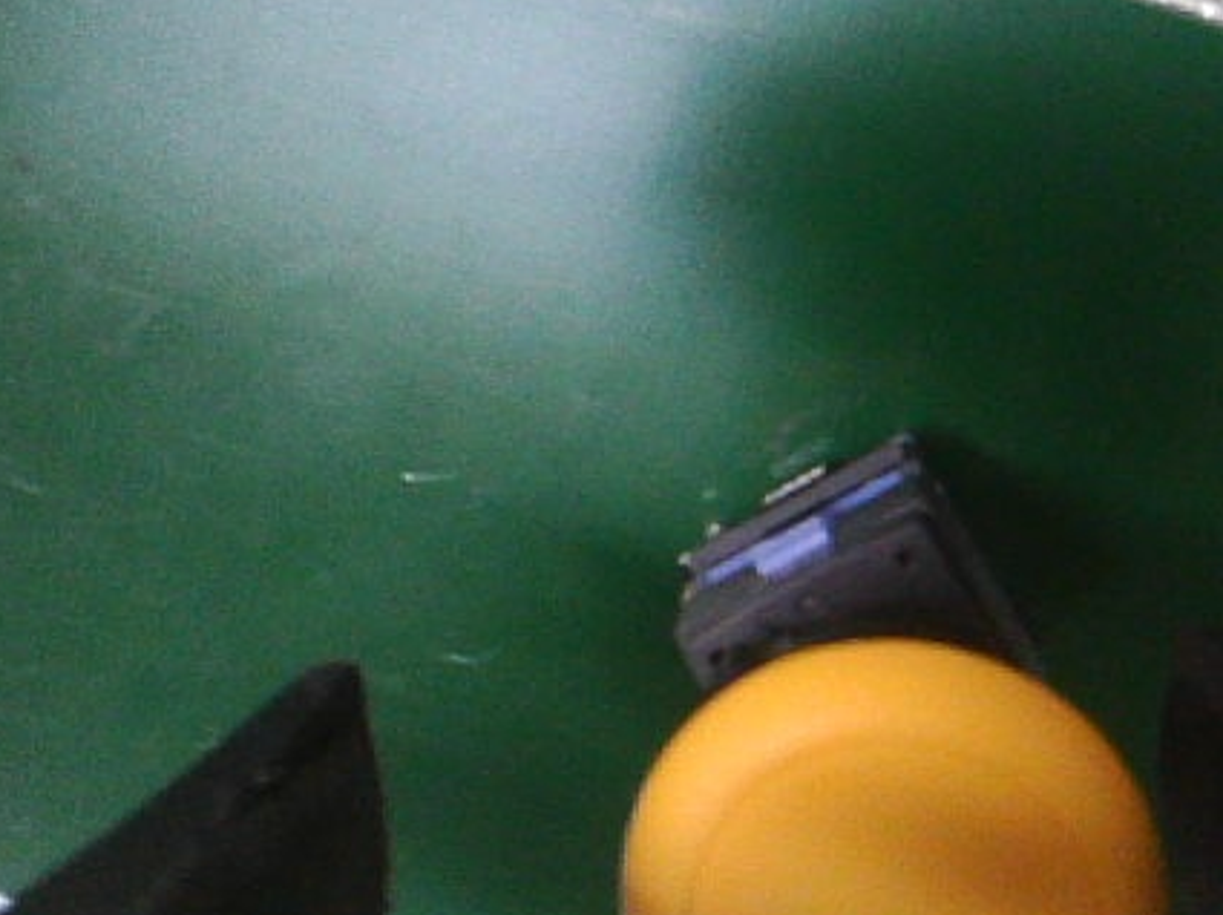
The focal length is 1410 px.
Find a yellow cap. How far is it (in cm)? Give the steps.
Pixel: (896, 893)
Edges: (625, 867), (1161, 867)
Span in the image = 1161 - 625 = 536 px
Physical span ≈ 4.1 cm
Distance from the camera = focal length × physical span / span in the image = 1410 × 4.1 / 536 = 10.8 cm
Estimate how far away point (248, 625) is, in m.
0.175
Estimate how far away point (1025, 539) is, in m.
0.169
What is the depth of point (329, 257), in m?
0.168
